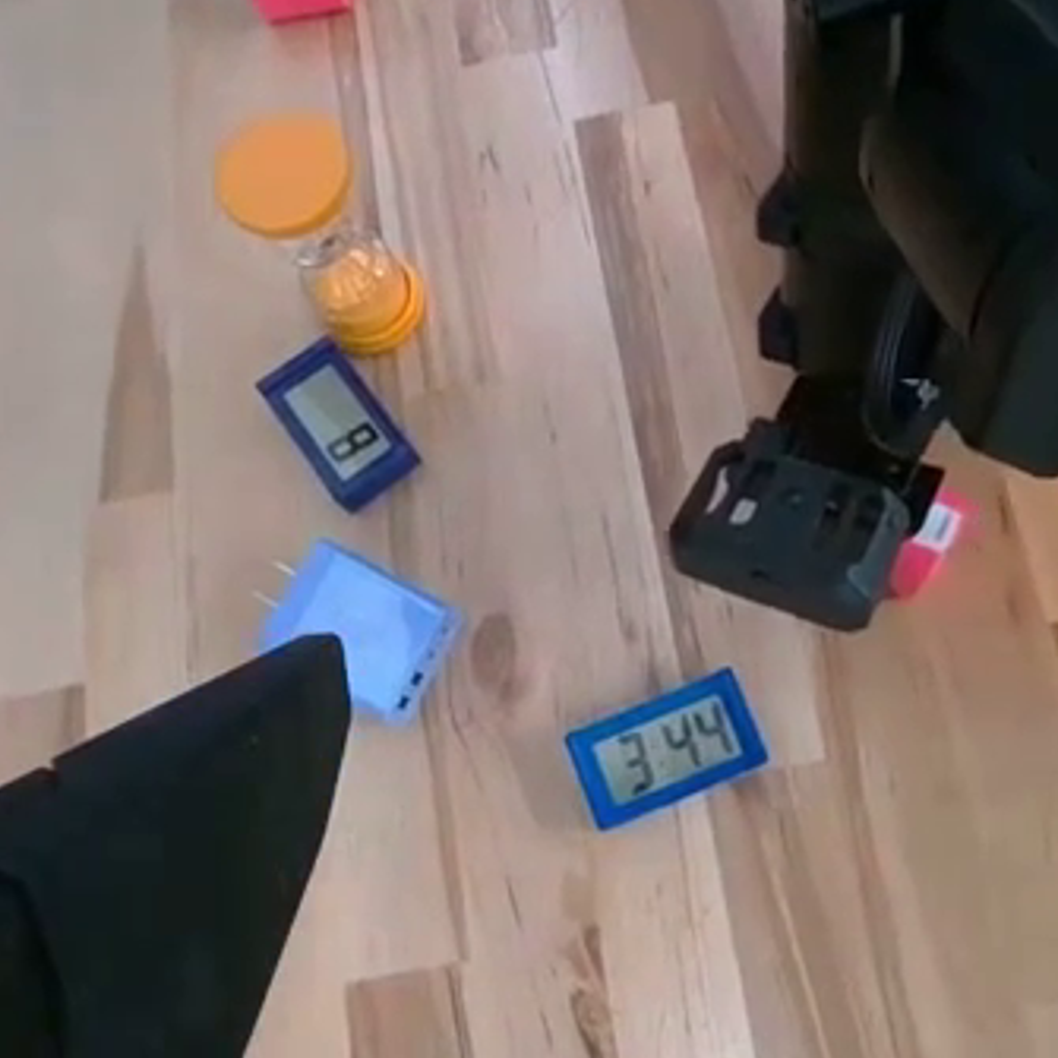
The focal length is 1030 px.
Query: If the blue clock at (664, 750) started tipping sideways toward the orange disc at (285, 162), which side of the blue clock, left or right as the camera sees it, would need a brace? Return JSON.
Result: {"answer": "left"}
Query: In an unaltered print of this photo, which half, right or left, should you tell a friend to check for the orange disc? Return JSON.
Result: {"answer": "left"}
